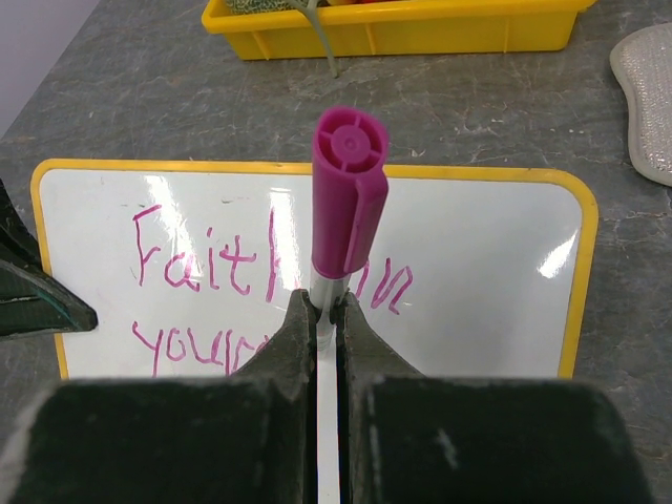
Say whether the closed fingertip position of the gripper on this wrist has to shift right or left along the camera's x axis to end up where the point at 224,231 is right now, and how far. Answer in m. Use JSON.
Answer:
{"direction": "left", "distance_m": 0.055}

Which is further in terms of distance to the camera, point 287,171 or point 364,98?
point 364,98

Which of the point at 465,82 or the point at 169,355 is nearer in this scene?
the point at 169,355

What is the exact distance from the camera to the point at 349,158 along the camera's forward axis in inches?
2.56

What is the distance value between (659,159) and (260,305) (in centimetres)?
28.9

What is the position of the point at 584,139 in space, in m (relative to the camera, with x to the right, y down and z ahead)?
(0.197, -0.089, 0.320)

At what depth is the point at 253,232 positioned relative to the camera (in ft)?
0.69

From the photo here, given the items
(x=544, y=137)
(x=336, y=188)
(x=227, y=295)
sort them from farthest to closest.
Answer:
(x=544, y=137), (x=227, y=295), (x=336, y=188)

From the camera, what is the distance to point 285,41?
0.43m

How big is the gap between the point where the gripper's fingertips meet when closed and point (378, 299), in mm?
53

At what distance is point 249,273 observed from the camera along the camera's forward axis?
8.48 inches

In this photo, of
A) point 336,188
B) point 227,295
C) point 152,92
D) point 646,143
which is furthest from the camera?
point 152,92

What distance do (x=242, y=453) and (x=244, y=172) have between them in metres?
0.18

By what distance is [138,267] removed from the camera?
0.23 meters

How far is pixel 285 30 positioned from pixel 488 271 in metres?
0.35

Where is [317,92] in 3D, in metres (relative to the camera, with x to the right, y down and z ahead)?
(-0.017, -0.166, 0.425)

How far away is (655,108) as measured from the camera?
0.30 meters

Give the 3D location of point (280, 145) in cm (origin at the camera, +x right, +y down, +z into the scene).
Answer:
(-5.3, -10.7, 41.1)

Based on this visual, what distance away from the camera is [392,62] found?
41.2 cm

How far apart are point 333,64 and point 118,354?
1.075ft

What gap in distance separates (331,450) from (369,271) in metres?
0.11

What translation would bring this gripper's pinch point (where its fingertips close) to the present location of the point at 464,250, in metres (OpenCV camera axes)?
(0.058, -0.019, 0.028)

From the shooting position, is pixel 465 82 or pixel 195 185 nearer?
pixel 195 185

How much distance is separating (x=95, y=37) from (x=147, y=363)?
58.9cm

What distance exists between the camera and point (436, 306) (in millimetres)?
187

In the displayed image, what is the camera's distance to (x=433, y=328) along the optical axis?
0.19m

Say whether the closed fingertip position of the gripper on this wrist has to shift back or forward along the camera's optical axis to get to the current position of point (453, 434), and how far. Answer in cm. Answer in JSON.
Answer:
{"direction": "back", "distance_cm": 11.3}
